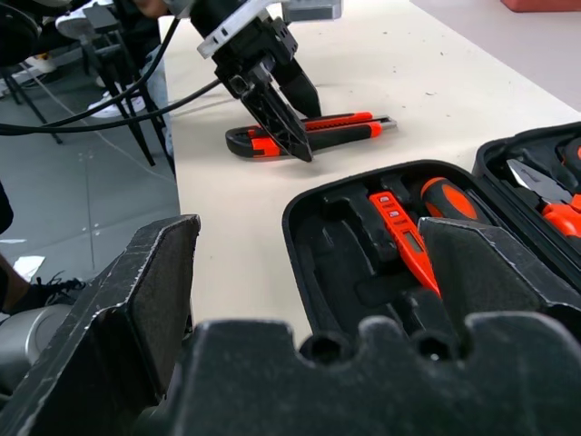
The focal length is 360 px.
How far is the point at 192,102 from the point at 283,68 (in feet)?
0.38

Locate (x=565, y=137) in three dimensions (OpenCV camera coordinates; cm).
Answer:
(21.1, -5.9, 27.3)

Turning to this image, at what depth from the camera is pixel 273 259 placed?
0.24 m

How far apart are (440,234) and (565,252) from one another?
16.1 centimetres

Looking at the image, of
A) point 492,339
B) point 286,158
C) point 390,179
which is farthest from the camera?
point 286,158

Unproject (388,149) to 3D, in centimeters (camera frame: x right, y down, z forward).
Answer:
(8.6, -5.6, 30.8)

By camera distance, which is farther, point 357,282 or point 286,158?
point 286,158

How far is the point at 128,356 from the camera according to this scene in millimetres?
61

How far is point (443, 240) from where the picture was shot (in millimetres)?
89

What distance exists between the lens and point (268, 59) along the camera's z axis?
27.1 cm

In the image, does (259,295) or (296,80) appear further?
(296,80)

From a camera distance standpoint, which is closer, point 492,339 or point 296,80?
point 492,339

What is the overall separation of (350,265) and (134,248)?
0.559 ft

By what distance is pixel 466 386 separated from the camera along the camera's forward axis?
43 millimetres

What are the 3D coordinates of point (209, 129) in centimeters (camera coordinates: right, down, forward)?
(-7.4, -8.1, 34.2)

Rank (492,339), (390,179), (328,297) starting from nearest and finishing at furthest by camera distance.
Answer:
(492,339) → (328,297) → (390,179)

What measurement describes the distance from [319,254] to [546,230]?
0.14 meters

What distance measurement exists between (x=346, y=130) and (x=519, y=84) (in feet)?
0.66

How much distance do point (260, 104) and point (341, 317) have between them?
0.16m

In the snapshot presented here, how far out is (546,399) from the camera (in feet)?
0.14

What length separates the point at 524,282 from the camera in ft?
0.20

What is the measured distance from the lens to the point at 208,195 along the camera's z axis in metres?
0.28

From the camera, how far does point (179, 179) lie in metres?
0.30
